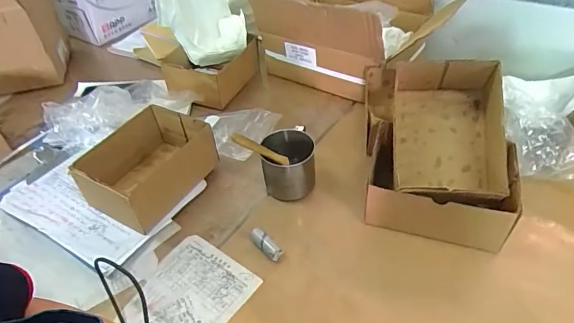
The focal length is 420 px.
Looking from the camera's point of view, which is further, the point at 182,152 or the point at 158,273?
the point at 182,152

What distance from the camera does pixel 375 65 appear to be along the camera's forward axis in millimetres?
795

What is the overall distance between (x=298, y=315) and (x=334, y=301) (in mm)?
52

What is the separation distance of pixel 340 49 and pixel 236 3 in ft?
1.21

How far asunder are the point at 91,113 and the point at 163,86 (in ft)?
0.73

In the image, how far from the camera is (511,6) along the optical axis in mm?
822

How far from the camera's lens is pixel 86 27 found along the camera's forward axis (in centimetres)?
121.6

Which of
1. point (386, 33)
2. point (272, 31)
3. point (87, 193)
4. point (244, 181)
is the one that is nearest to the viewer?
point (87, 193)

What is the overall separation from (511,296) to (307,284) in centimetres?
27.1

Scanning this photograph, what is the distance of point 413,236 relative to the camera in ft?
2.08

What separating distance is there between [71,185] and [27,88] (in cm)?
45.0

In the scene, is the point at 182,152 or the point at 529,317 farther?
the point at 182,152

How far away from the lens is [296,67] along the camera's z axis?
95.6 cm

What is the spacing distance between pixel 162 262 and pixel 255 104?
1.400 feet

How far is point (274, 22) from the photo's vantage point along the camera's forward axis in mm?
903

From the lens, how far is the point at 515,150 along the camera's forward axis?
64.3 cm

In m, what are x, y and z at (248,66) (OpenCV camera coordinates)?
(-0.087, -0.216, 0.948)

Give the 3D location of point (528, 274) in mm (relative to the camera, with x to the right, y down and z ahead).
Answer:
(333, 156, 575)

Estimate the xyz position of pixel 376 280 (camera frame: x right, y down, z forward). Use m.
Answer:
(0.125, 0.166, 0.583)

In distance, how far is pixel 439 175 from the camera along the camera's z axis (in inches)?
25.75

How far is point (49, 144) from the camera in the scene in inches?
34.04

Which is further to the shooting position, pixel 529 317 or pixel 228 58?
pixel 228 58

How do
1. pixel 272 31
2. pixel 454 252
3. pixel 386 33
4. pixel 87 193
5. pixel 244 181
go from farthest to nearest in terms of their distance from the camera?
pixel 272 31
pixel 386 33
pixel 244 181
pixel 87 193
pixel 454 252
